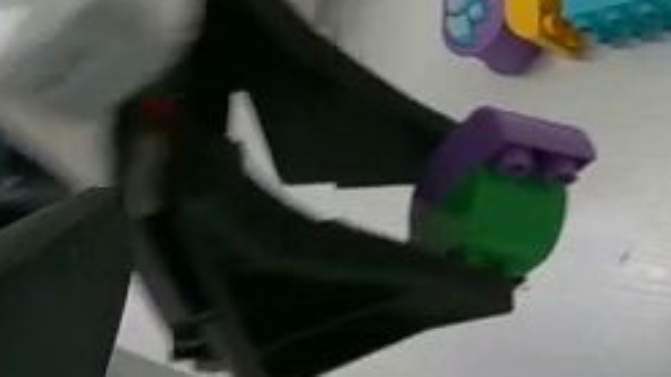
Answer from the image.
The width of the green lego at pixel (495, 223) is 1.4 in.
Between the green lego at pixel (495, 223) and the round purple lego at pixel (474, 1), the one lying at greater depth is the round purple lego.
